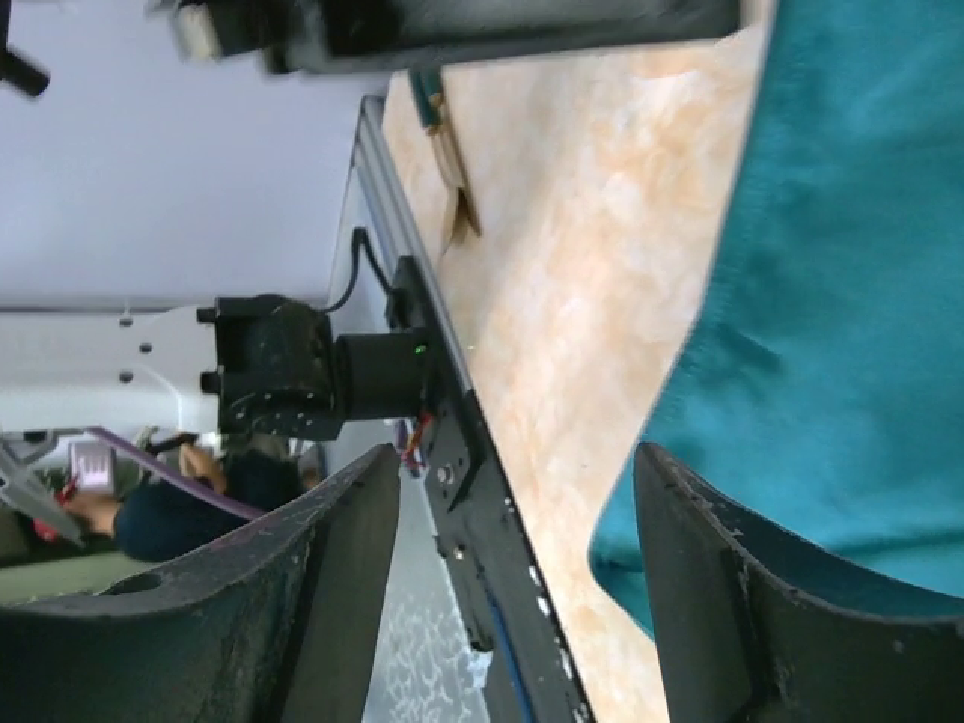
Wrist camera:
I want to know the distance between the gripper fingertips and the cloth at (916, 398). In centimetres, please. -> 10.3
